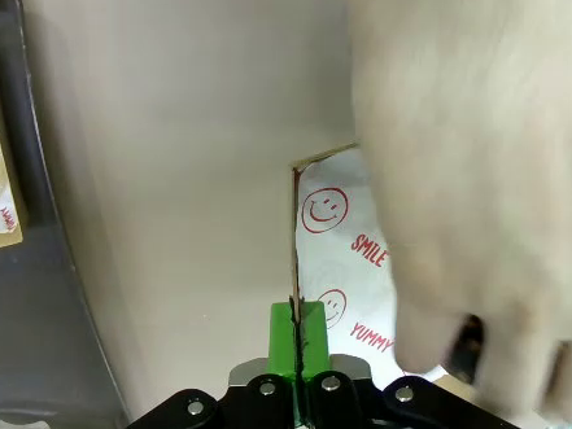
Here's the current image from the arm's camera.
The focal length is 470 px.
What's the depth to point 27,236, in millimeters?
Somewhere near 320 mm.
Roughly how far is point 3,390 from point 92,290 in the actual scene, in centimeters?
Just about 16.6 cm.
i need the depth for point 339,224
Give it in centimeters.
Somewhere near 16.8 cm.
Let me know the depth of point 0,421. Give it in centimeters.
Maybe 38.1 cm.
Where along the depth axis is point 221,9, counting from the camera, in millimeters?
Estimated at 279 mm.
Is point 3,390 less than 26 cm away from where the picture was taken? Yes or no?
No.
